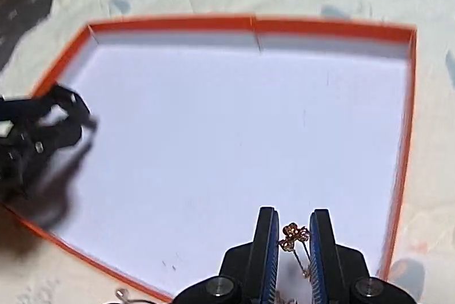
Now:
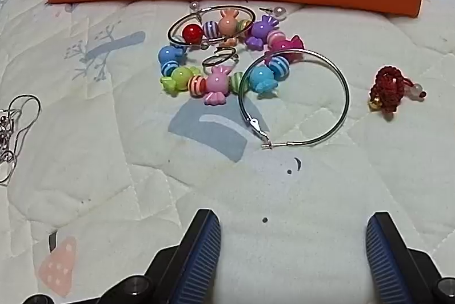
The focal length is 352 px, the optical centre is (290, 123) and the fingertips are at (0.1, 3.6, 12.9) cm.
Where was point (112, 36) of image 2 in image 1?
out of view
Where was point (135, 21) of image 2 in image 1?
[71, 289]
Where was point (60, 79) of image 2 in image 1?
out of view
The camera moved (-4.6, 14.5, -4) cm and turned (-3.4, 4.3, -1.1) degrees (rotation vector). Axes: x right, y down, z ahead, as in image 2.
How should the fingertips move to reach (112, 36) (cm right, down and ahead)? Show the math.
Same point in image 1: out of view, so can't triangulate
Depth by eye ≈ 18.6 cm
Right of the camera ≈ -10.6 cm
Down from the camera ≈ -5.2 cm
Offset = (right, down, depth) - fingertips = (-10.6, -5.2, 18.6) - (0.1, 3.6, 12.9) = (-10.7, -8.8, 5.7) cm
Between the fingers? no
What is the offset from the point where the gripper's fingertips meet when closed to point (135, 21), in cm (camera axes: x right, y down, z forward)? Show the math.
Same point in image 1: (71, 289)
Lens distortion: too large to triangulate
Depth by eye ≈ 19.1 cm
Right of the camera ≈ -9.4 cm
Down from the camera ≈ -6.2 cm
Offset = (right, down, depth) - fingertips = (-9.4, -6.2, 19.1) - (0.1, 3.6, 12.9) = (-9.5, -9.8, 6.2) cm
Between the fingers? no
